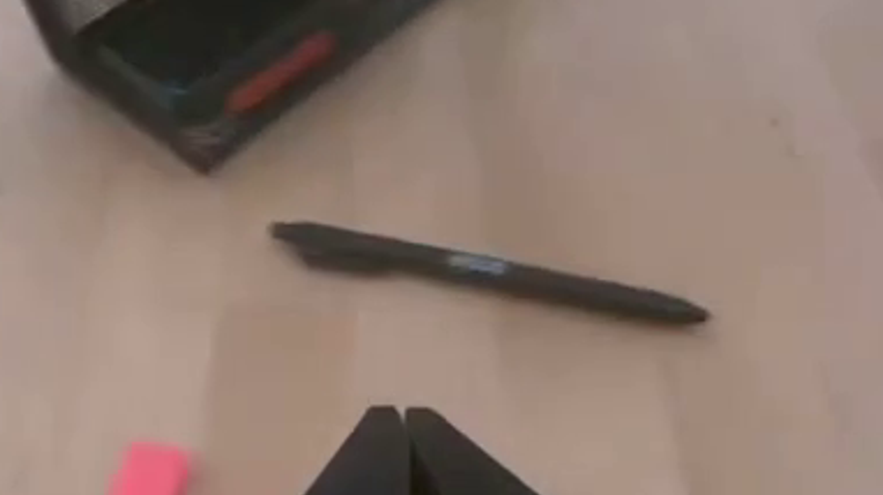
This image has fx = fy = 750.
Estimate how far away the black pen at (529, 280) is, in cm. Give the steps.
Actual span ≈ 14.4 cm
Edges: (274, 237), (705, 310)
Span in pixels = √((705 - 274)² + (310 - 237)²) = 437 px
Depth = focal length × actual span / span in pixels = 750 × 14.4 / 437 = 24.7 cm
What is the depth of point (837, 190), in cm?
26.3
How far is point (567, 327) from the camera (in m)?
0.24
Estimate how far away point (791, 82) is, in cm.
29.3
